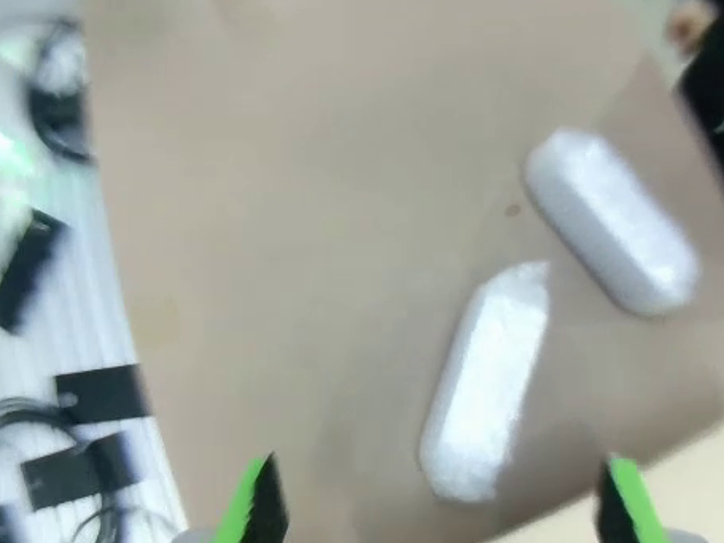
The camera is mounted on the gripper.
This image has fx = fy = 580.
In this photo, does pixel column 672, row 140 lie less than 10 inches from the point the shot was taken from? no
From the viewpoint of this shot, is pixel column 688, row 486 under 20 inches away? yes
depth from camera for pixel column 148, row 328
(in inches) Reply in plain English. It's roughly 18.7 inches from the lens.
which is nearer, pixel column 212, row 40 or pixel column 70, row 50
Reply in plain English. Pixel column 212, row 40.
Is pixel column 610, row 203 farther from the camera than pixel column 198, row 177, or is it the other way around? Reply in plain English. Pixel column 198, row 177 is the more distant one.
